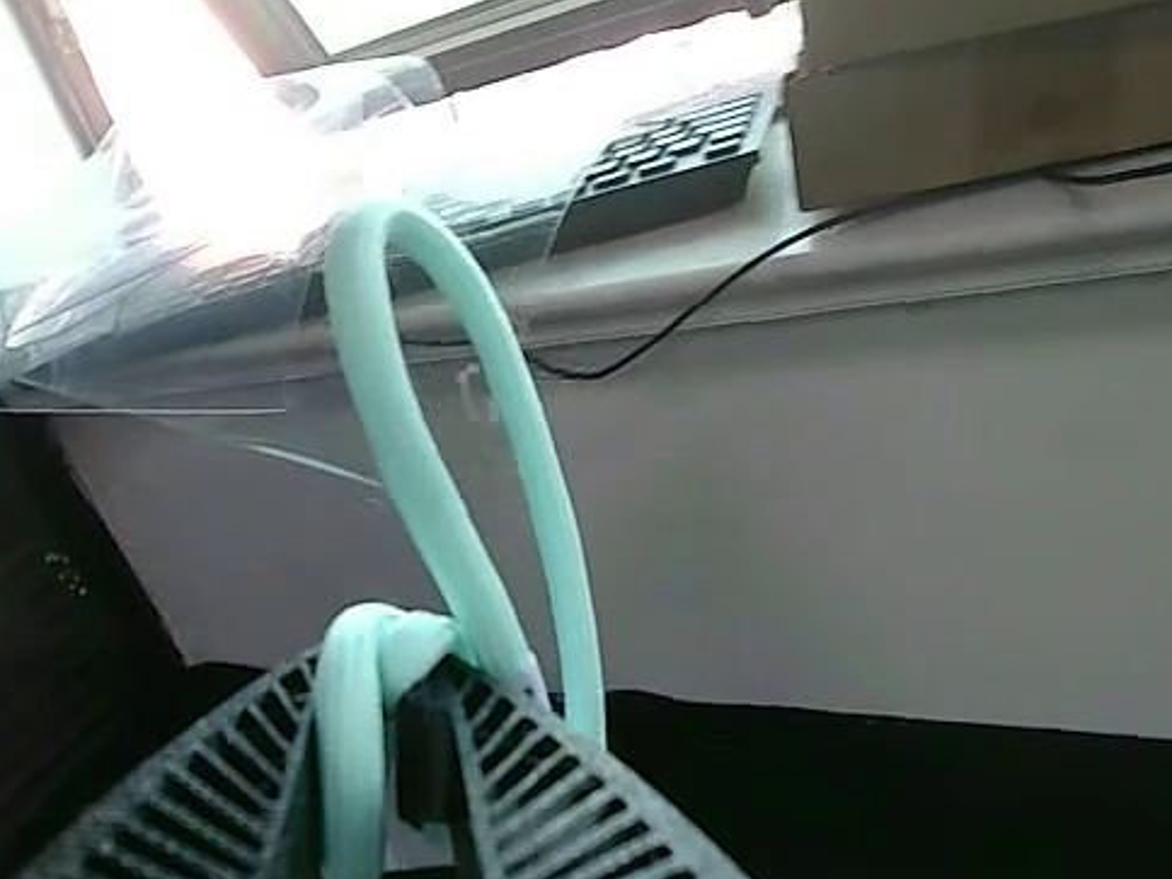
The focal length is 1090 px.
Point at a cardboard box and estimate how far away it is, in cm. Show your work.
Position in the image: (1105, 85)
Opposite edges: (996, 38), (1022, 171)
Size in pixels = √((1022 - 996)² + (171 - 38)²) = 136 px
Actual size ≈ 4.6 cm
Depth = focal length · actual size / size in pixels = 1090 · 4.6 / 136 = 36.9 cm
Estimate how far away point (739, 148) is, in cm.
46.9
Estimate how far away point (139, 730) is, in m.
0.863
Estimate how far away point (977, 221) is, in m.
0.381
